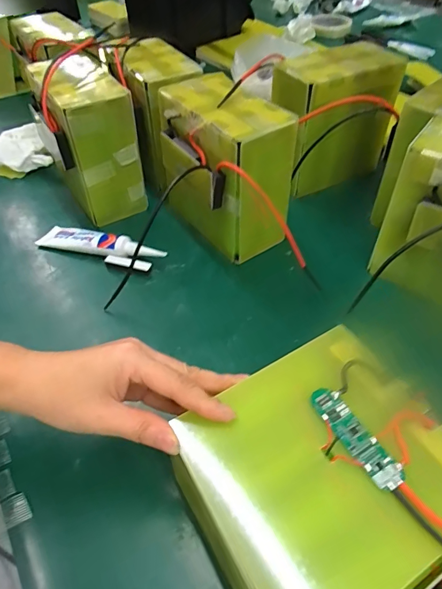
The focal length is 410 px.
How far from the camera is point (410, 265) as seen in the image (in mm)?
400

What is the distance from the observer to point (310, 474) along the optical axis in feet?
0.775

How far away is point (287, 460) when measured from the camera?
24.3 cm

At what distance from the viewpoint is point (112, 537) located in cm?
27.9

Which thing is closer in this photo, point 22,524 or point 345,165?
point 22,524

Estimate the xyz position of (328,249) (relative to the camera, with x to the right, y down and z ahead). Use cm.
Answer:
(12.4, -5.2, 47.7)

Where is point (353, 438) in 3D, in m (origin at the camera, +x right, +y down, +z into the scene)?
(0.077, 0.084, 0.240)

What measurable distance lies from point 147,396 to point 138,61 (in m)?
0.392

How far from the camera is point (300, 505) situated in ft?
0.757

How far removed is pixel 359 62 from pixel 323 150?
100 mm

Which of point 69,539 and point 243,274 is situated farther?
point 243,274

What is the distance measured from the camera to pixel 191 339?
384 millimetres

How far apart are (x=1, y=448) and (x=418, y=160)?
403mm

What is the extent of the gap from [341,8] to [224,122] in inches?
36.58

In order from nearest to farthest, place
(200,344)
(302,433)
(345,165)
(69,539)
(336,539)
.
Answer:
(336,539) → (302,433) → (69,539) → (200,344) → (345,165)

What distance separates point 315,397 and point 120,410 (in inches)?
4.76

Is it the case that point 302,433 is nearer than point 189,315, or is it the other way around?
point 302,433

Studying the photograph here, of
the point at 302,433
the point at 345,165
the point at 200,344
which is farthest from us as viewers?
the point at 345,165

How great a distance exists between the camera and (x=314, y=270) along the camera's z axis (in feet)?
1.484

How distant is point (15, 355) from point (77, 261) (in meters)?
0.218

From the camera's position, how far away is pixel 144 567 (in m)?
0.265

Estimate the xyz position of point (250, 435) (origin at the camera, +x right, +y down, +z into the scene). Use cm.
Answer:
(1.8, 8.6, 25.3)

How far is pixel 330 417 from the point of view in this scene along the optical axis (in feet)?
0.819
